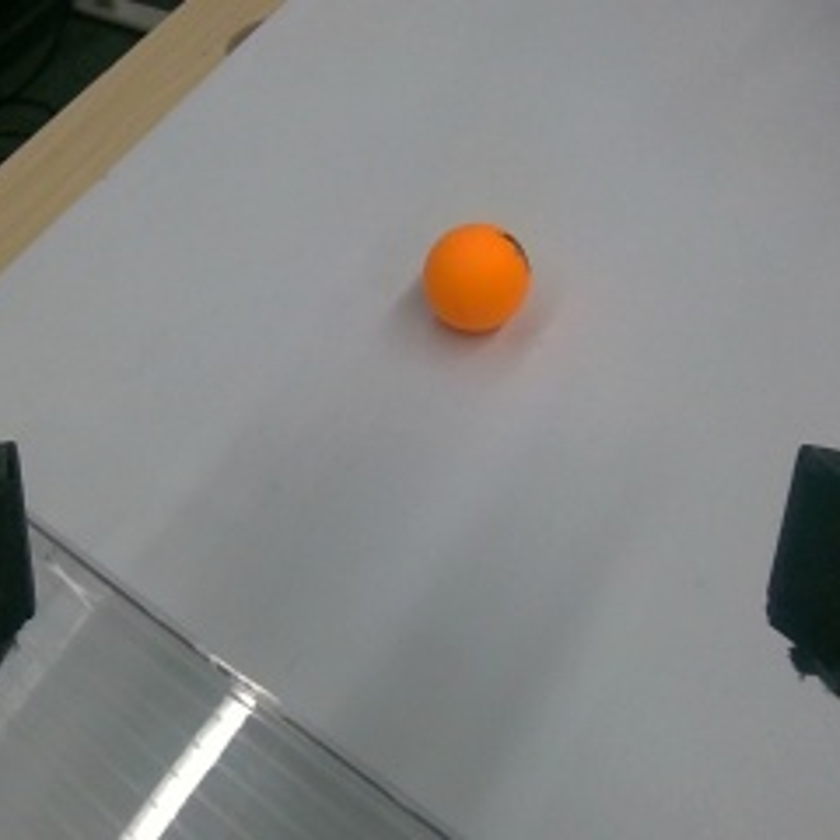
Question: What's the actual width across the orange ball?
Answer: 37 mm

